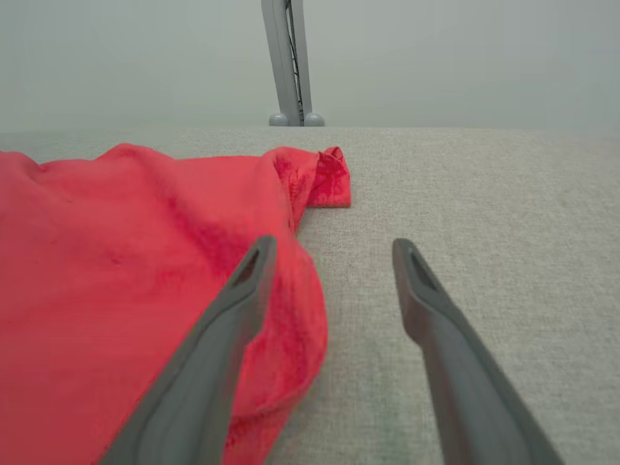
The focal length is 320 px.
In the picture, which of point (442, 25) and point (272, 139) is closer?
point (272, 139)

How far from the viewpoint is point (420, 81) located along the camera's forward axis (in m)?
0.520

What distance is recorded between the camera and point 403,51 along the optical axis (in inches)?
19.39

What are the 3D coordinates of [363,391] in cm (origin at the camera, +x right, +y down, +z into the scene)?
(2.4, 7.1, 13.9)

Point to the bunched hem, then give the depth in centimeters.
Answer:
[119, 278], 18.4 centimeters

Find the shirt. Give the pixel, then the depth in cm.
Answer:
(301, 319), 14.5 cm

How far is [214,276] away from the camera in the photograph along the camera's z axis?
0.596 feet

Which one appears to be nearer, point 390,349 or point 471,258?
point 390,349

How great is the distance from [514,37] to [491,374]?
572mm

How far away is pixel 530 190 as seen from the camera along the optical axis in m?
0.222

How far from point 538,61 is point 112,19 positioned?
2.325 feet

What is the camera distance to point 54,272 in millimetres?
187

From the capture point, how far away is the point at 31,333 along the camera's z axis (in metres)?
0.162

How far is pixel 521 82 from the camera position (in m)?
0.484

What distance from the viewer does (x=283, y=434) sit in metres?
0.132

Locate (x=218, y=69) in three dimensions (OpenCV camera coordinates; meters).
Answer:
(-0.164, -0.294, 0.578)

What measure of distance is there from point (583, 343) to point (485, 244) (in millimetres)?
71

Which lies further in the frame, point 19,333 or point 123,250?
point 123,250

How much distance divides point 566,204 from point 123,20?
0.694 metres
